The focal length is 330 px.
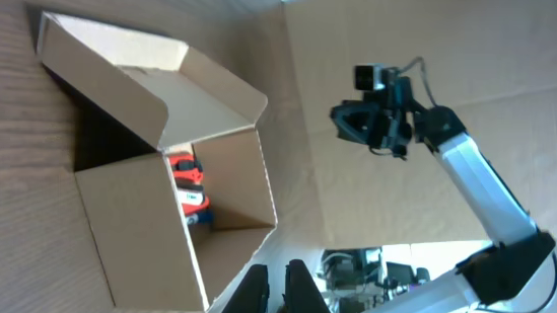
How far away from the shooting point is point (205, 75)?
0.43 metres

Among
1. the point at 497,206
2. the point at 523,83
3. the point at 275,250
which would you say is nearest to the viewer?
the point at 497,206

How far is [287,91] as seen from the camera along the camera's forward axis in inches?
37.71

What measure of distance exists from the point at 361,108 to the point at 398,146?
10.3 centimetres

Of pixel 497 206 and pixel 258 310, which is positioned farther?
pixel 497 206

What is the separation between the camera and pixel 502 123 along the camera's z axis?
899mm

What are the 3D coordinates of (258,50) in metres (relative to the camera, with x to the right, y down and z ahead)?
(-0.049, -0.251, 0.783)

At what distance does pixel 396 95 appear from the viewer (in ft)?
1.80

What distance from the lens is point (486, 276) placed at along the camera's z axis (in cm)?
48.9

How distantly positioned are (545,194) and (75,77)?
3.618 ft

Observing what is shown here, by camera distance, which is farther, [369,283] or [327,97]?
[369,283]

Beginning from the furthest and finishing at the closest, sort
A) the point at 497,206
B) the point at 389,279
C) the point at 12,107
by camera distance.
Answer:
the point at 389,279 → the point at 497,206 → the point at 12,107

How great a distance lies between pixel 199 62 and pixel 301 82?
0.65 meters

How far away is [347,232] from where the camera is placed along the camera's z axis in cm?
109.8

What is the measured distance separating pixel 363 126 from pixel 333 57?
55.3 centimetres

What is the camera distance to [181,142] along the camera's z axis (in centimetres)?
27.4

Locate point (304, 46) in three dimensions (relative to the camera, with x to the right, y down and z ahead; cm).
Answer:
(8.1, -34.1, 102.8)

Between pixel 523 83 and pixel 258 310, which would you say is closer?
pixel 258 310

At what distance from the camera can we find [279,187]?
77.9cm

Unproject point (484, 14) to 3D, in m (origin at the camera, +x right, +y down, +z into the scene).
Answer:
(0.532, -0.367, 0.864)

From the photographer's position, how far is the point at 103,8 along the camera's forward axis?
1.153 feet

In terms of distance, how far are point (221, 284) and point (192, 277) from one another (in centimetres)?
4.5

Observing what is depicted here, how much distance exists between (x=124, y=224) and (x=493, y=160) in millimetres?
975
